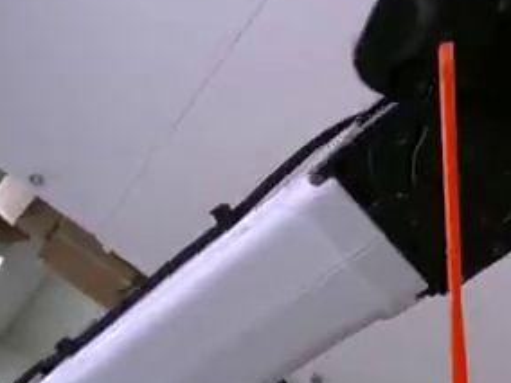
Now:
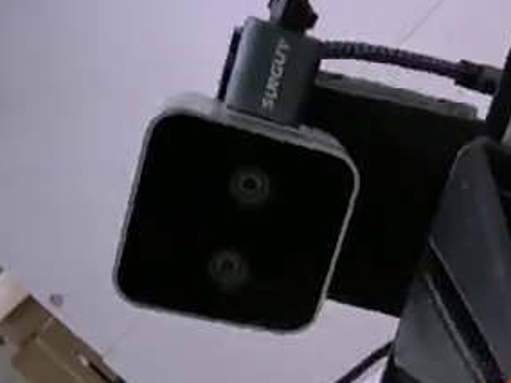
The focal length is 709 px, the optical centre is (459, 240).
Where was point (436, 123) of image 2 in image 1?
moved
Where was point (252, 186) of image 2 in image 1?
moved
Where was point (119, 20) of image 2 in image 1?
out of view
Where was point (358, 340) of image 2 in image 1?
hidden
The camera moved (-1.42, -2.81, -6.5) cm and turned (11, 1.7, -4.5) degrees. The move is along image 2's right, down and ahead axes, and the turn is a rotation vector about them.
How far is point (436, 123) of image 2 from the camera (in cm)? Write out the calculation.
In image 1: it moved, so can't triangulate
Estimated depth ≈ 15.8 cm
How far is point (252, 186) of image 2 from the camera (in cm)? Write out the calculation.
In image 1: it moved, so can't triangulate
Estimated depth ≈ 14.0 cm
